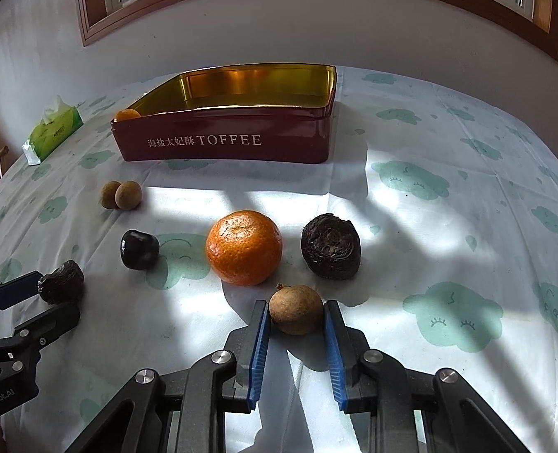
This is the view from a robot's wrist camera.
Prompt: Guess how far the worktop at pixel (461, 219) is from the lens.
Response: 0.162 meters.

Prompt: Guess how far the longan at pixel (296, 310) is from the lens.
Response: 0.105 meters.

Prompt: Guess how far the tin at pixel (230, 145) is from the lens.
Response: 0.215 meters.

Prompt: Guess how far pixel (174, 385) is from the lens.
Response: 0.065 meters.

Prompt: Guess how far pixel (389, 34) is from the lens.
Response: 0.439 meters.

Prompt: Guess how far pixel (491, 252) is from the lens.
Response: 0.139 meters.

